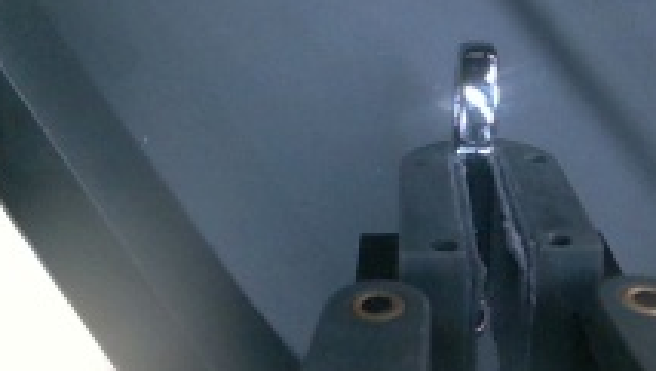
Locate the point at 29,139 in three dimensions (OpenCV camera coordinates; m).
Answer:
(-0.067, -0.011, 0.159)

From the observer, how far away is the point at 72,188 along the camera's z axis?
16.3 cm

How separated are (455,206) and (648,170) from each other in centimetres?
8.2

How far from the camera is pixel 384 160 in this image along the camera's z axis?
0.154 metres

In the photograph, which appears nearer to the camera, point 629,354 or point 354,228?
point 629,354

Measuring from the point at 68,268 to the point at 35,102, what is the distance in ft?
0.135

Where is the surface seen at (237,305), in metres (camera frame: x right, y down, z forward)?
(-0.020, 0.028, 0.160)

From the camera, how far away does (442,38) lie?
0.151 metres

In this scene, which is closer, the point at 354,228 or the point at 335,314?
the point at 335,314

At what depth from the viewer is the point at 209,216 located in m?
0.160

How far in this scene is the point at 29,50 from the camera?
0.163 metres

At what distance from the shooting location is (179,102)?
0.521 ft

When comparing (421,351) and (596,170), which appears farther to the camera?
(596,170)

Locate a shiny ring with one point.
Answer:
[476,99]

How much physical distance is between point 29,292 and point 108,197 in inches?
1.17

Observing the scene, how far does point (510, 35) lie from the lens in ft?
0.490

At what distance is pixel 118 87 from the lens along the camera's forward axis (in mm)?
161

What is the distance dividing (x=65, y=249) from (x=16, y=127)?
3.0 centimetres
